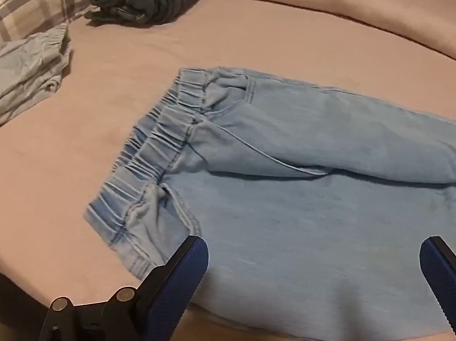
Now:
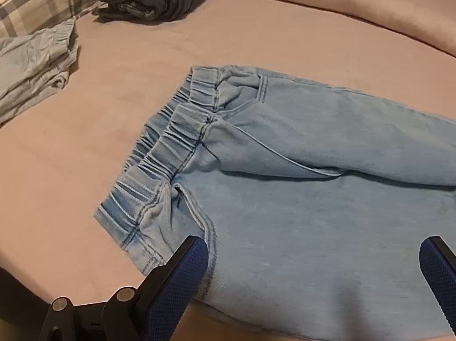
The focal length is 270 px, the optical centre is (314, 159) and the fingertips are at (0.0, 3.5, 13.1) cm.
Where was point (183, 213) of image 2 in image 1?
[170, 213]
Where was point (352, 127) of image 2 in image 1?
[339, 127]
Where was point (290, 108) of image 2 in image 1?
[277, 108]
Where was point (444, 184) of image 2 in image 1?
[434, 182]
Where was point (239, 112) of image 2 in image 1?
[226, 113]
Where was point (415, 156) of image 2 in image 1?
[404, 154]
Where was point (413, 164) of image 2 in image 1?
[402, 162]
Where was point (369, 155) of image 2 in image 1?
[356, 154]
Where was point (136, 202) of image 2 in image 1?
[123, 202]
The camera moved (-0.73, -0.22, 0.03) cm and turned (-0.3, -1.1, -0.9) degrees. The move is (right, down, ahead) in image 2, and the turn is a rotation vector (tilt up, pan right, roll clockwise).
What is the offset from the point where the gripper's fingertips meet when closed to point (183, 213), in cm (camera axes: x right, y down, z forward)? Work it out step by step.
Match in image 1: (170, 213)
Lens distortion: too large to triangulate
Estimated depth ≈ 17.2 cm
Right of the camera ≈ -9.2 cm
Down from the camera ≈ 3.8 cm
Offset = (right, down, depth) - fingertips = (-9.2, 3.8, 17.2) - (0.0, 3.5, 13.1) = (-9.2, 0.3, 4.1) cm
Between the fingers? no
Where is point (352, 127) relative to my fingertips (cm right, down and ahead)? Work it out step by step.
Match in image 1: (339, 127)
Lens distortion: small
Without the rotation = (339, 127) rotated by (0.3, 1.1, 0.9) degrees = (345, 126)
Disparity in x = 345 - 352 = -7 px, too small to triangulate
Estimated depth ≈ 28.4 cm
Right of the camera = (x - centre x) × depth / focal length = (352 - 314) × 28.4 / 270 = 4.0 cm
Down from the camera = (y - centre y) × depth / focal length = (127 - 159) × 28.4 / 270 = -3.4 cm
Offset = (right, down, depth) - fingertips = (4.0, -3.4, 28.4) - (0.0, 3.5, 13.1) = (4.0, -6.9, 15.3) cm
Between the fingers? no
